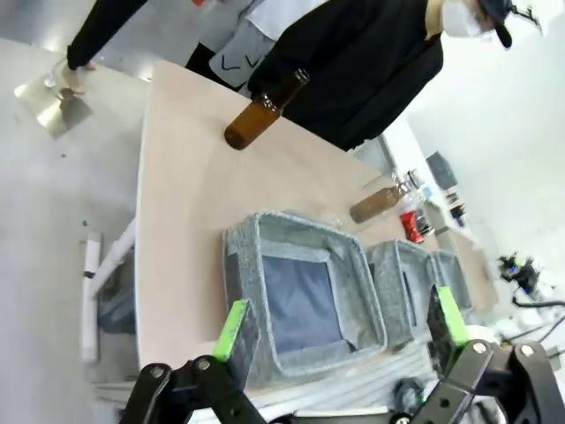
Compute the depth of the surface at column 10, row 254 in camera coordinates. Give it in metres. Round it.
Approx. 0.82 m
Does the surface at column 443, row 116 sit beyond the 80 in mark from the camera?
Yes
